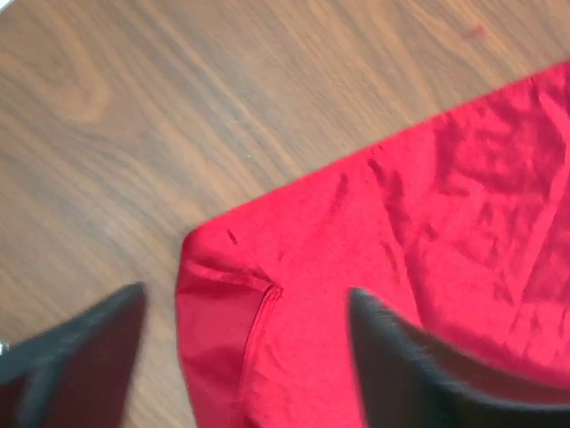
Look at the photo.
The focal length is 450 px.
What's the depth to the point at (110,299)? 12.8 centimeters
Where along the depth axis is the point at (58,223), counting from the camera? 30.7 centimeters
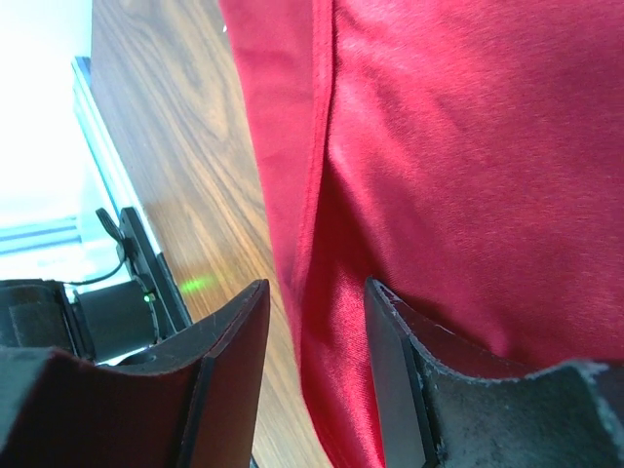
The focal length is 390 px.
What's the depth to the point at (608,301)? 8.8 centimeters
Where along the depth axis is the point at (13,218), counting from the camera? 57.5 centimeters
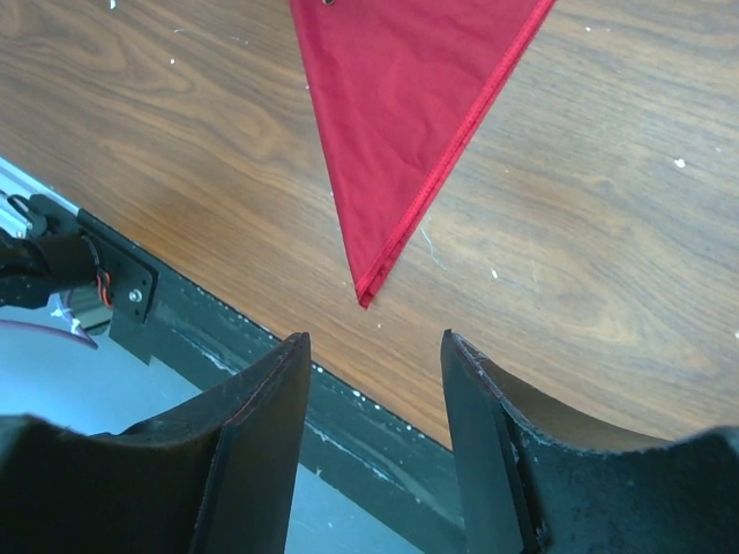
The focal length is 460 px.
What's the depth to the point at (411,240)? 37.3 centimeters
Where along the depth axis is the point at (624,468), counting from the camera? 4.5 centimeters
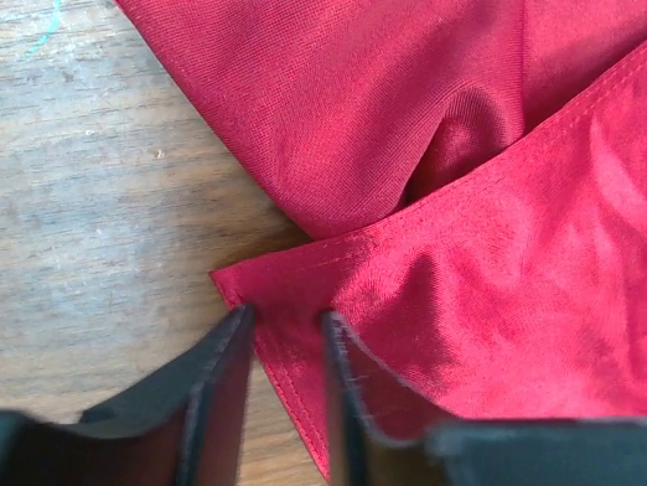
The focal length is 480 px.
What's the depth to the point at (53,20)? 11.6 centimeters
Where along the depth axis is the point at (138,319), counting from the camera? 14.7 centimeters
